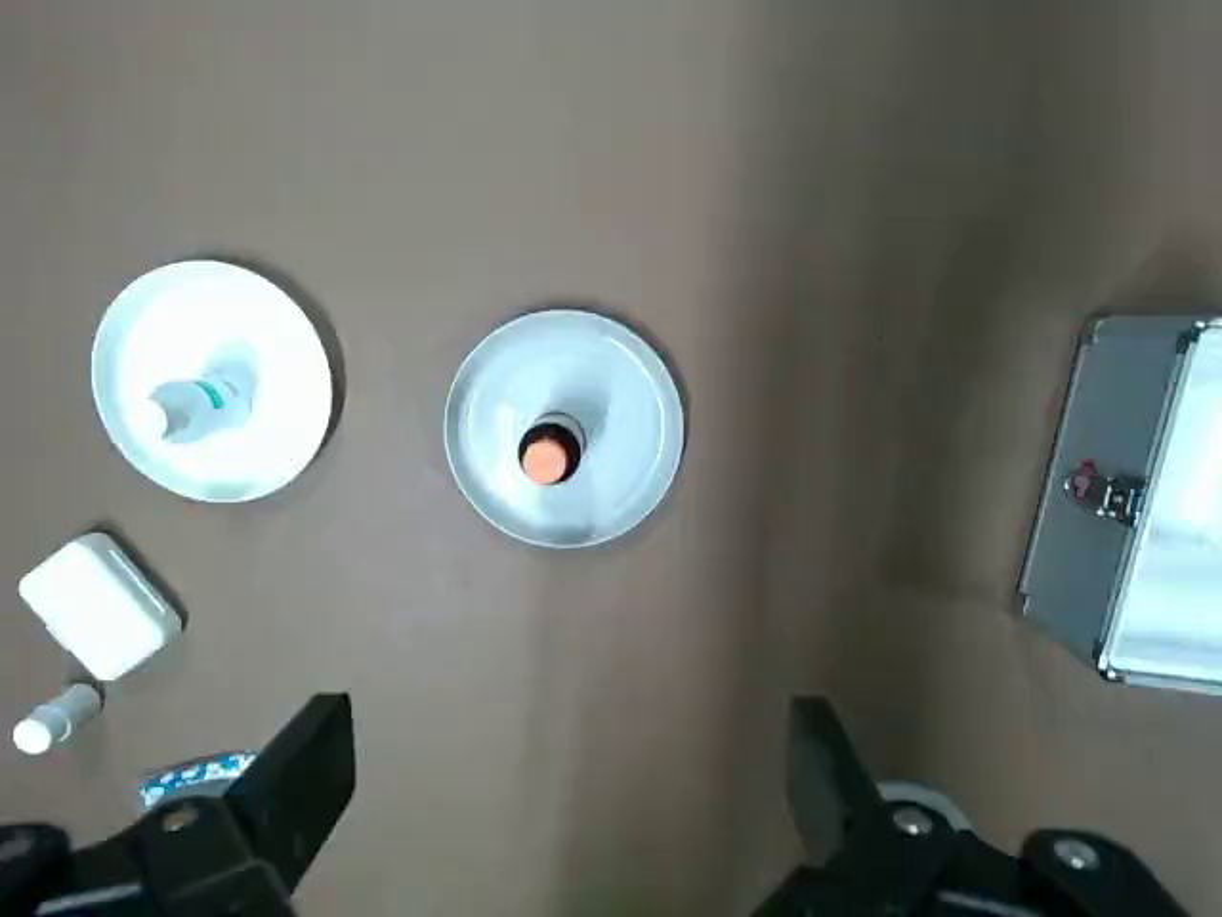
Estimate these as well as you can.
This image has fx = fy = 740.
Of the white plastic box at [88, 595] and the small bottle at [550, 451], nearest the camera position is the small bottle.
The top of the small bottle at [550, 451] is 10.4 cm above the tabletop.
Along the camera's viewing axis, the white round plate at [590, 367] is 57.5 cm out.
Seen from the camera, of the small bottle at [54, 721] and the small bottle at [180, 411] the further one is the small bottle at [54, 721].
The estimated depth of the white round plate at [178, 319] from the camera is 56.2 cm.
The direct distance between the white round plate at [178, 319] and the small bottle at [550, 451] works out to 31.8 cm.
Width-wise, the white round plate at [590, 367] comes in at 18.3 cm.
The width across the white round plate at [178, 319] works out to 18.2 cm.
